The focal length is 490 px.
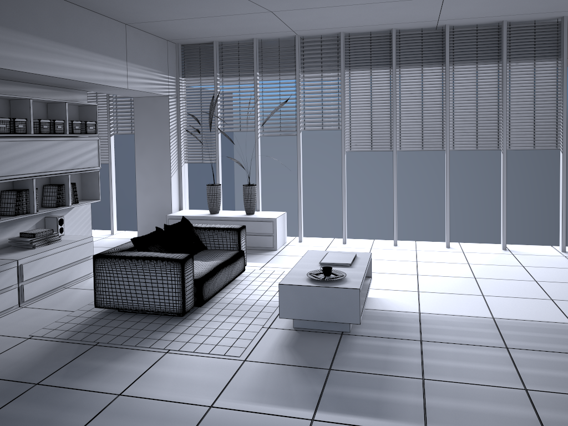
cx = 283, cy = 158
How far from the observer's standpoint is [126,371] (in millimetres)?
3306

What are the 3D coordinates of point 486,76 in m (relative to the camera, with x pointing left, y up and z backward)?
(-2.75, 1.12, -6.64)

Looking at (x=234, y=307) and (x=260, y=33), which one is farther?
(x=260, y=33)

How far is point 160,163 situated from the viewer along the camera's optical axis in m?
7.50

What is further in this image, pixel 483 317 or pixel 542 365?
pixel 483 317

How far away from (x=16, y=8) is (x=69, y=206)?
2.28m

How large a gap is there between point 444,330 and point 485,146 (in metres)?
3.50

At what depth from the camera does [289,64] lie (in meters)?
7.53

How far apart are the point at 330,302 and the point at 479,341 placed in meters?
1.15

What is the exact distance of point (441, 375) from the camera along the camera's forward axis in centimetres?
317

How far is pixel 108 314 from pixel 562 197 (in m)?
5.64

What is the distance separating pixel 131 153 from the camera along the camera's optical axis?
1489cm

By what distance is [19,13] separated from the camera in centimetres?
458

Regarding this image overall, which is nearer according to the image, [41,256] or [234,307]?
[234,307]

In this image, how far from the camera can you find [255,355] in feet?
11.5

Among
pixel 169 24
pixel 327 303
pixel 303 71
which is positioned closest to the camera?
pixel 327 303

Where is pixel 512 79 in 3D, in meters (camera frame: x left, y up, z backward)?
(-3.08, 1.07, -6.58)

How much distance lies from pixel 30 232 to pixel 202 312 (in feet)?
7.03

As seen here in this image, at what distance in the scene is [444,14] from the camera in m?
6.06

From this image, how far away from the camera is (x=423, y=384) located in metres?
3.07

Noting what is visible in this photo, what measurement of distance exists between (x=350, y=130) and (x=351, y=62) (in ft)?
3.21

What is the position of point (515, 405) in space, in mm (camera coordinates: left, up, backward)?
(-1330, -1420, -2815)

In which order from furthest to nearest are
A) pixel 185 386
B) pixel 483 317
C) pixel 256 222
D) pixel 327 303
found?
pixel 256 222
pixel 483 317
pixel 327 303
pixel 185 386
